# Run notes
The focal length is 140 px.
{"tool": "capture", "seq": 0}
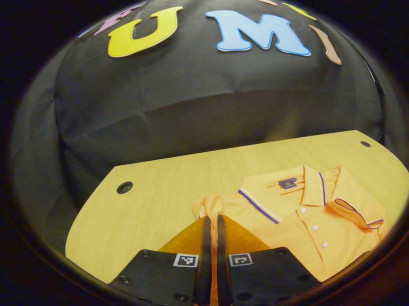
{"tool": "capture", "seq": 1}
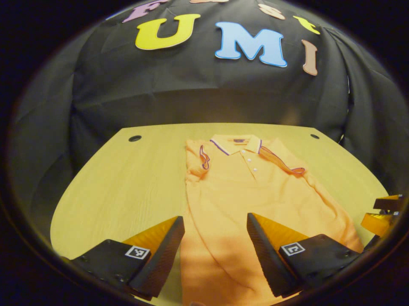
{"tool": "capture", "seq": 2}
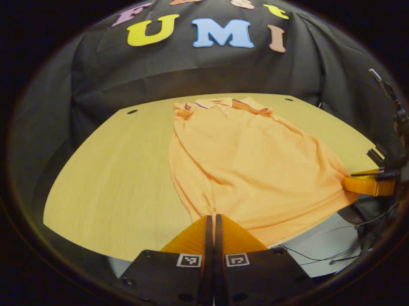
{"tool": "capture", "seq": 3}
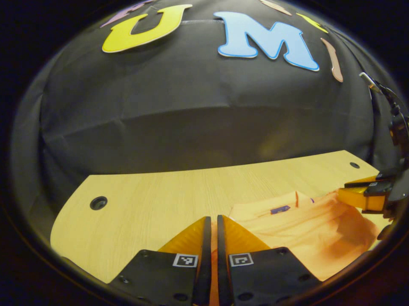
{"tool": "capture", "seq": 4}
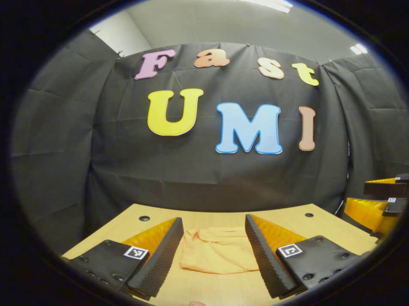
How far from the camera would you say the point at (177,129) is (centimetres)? 75.4 centimeters.
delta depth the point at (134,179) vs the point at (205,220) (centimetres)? 14.6 centimeters behind.
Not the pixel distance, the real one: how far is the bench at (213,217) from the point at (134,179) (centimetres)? Looks like 54.4 centimeters.
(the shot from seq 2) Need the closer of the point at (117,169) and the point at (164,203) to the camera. Should be the point at (164,203).
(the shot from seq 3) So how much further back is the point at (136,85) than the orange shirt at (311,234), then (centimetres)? Estimated 16.3 centimeters.
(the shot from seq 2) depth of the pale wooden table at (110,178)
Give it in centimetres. 21.9 centimeters from the camera.
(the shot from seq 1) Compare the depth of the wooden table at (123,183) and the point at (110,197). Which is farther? It's the wooden table at (123,183).
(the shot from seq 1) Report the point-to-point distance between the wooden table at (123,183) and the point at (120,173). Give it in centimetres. ~4.6 centimeters
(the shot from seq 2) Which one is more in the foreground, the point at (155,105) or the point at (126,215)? The point at (126,215) is closest.
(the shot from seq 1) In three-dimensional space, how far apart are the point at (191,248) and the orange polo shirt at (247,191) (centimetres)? I get 17.4 centimeters.
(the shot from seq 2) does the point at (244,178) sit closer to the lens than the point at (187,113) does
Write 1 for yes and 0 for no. 1
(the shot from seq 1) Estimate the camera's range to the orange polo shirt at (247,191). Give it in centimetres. I'd say 27.1 centimeters.
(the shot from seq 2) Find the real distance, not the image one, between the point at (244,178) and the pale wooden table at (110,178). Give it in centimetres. roughly 24.6 centimeters
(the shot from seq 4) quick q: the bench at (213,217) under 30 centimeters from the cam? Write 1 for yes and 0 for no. 0
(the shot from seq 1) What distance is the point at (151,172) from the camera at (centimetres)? 33.3 centimeters.
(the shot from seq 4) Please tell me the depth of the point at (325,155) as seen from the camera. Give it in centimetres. Close to 67.0 centimeters.
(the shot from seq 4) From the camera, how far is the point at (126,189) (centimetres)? It's 77.3 centimeters away.
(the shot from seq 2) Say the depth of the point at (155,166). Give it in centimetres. I'd say 24.1 centimeters.
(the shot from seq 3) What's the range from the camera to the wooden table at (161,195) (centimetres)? That's 29.3 centimeters.
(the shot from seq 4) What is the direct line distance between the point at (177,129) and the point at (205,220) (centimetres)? ~57.7 centimeters
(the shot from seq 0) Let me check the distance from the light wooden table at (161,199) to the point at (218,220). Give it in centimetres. About 18.2 centimeters.
